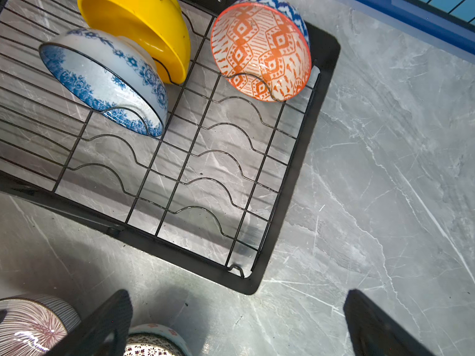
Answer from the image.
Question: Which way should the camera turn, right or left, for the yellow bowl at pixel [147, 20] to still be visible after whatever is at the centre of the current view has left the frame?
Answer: left

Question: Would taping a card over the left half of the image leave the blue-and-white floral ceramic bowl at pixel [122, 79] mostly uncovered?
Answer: no

